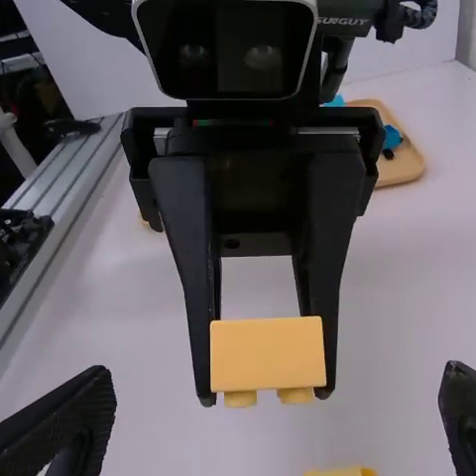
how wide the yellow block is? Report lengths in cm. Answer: ~1.9 centimetres
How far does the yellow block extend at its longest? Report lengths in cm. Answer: ~3.2 centimetres
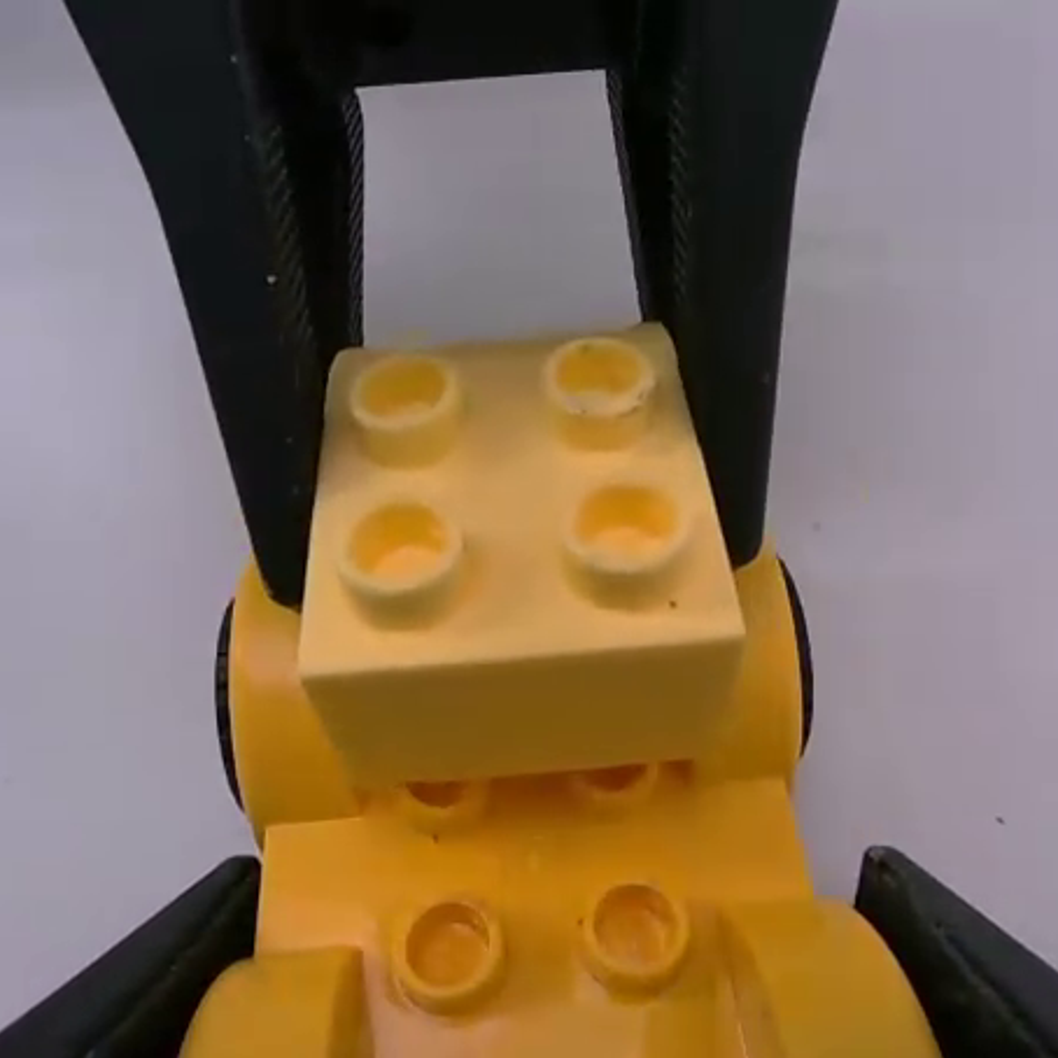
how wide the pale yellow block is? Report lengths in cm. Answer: ~3.3 centimetres
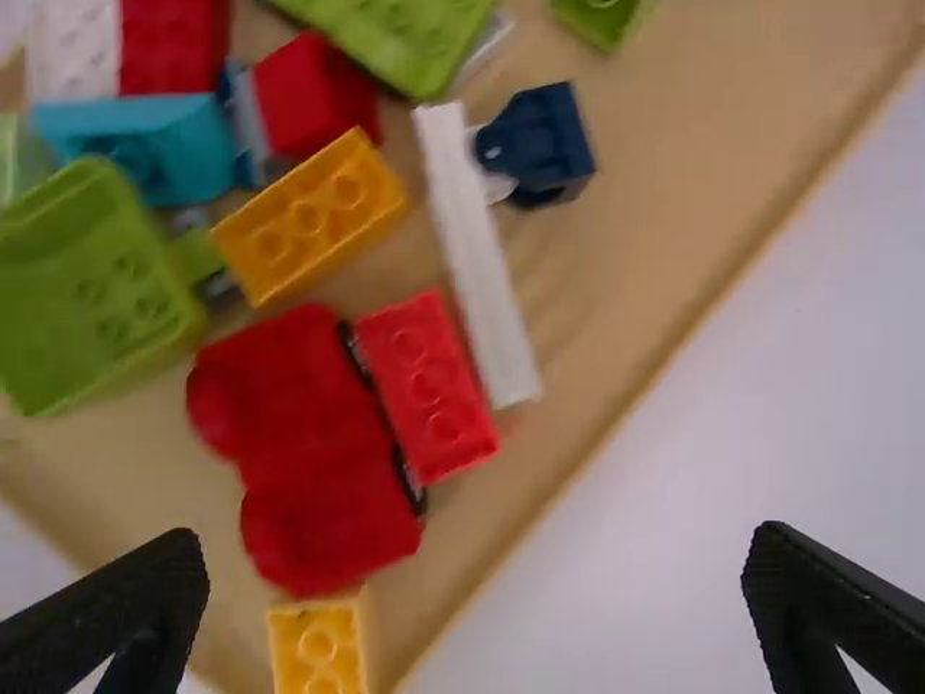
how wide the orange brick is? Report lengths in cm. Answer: ~3.4 centimetres
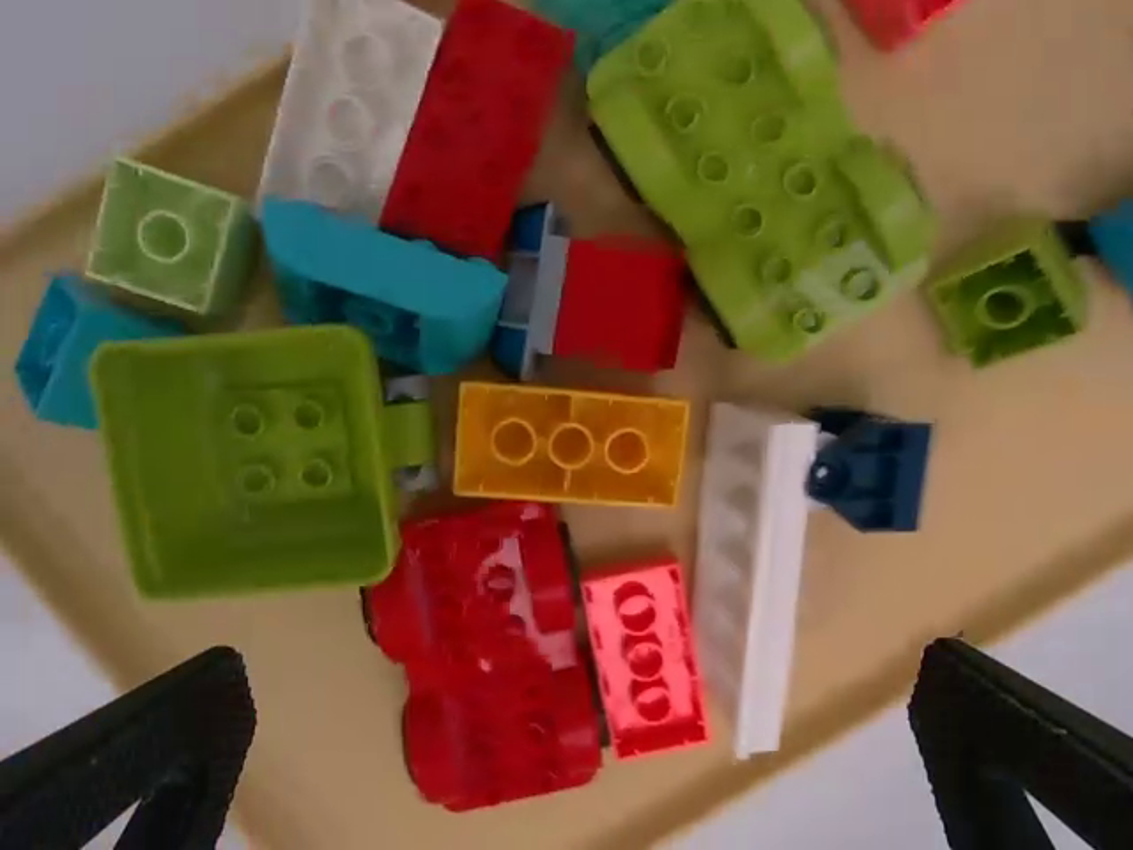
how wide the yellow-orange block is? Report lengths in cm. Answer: ~3.2 centimetres
